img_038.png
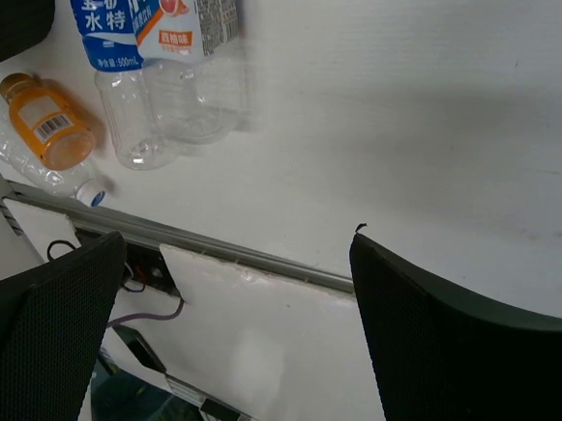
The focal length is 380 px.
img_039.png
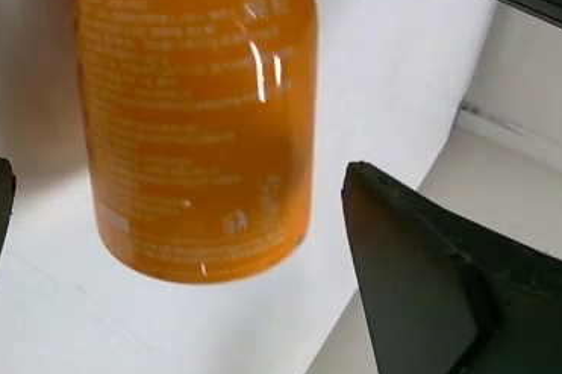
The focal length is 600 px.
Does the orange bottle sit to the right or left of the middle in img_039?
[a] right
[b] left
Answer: [b]
